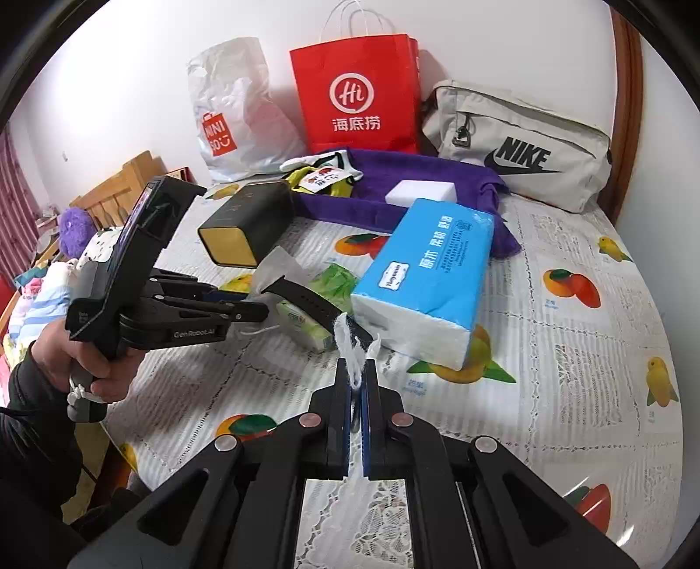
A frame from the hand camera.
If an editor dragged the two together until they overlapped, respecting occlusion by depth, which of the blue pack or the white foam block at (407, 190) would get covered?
the white foam block

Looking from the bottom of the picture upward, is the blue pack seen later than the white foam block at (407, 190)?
no

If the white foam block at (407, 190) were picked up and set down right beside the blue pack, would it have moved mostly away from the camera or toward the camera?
toward the camera

